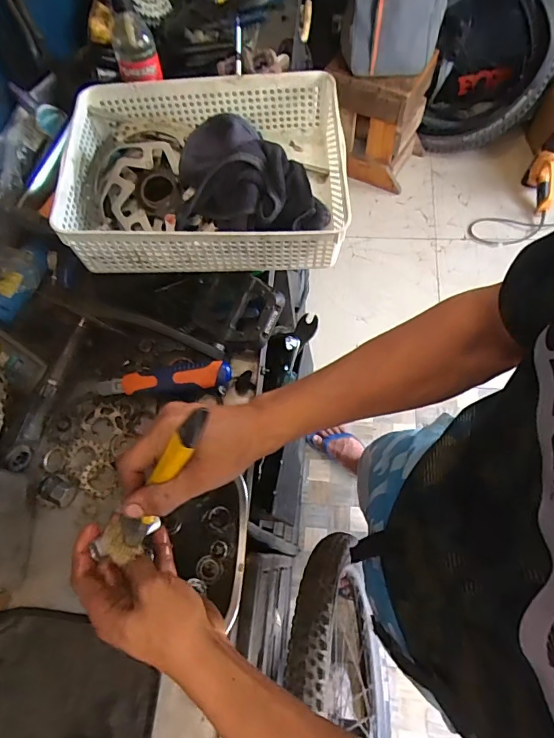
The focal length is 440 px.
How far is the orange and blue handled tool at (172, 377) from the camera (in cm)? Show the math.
Opposite edges: (97, 391), (232, 372)
True span across the line of sight ≈ 18.1 cm
Span in the image = √((232 − 97)² + (391 − 372)²) = 136 px
Distance from the camera = focal length × true span / span in the image = 440 × 18.1 / 136 = 58.6 cm
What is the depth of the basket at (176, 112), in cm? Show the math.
Opposite edges: (53, 196), (348, 179)
True span across the line of sight ≈ 36.7 cm
Span in the image = √((348 − 53)² + (196 − 179)²) = 295 px
Distance from the camera = focal length × true span / span in the image = 440 × 36.7 / 295 = 54.7 cm
